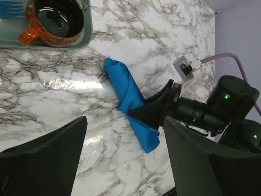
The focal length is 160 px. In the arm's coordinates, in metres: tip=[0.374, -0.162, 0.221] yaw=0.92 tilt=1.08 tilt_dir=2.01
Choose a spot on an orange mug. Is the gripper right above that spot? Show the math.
Orange mug: at (57, 18)
Where the gripper would land: (59, 111)
Offset right in the picture ≈ -0.013 m
Offset up in the picture ≈ 0.162 m
Picture right, in the arm's axes = (cos(yaw), sin(yaw)) = (cos(0.92), sin(0.92)) = (0.606, 0.796)
Picture up, in the arm's axes = (-sin(yaw), cos(yaw)) = (-0.796, 0.606)
Move = offset right × picture right + offset up × picture up = -0.013 × (0.606, 0.796) + 0.162 × (-0.796, 0.606) = (-0.137, 0.088) m
Goal = tip + move = (0.374, -0.162) + (-0.137, 0.088) = (0.237, -0.074) m
Length of the move = √((-0.137)² + 0.088²) = 0.163 m
Lined up (within 0.02 m)? 0.163 ≥ 0.02, so no
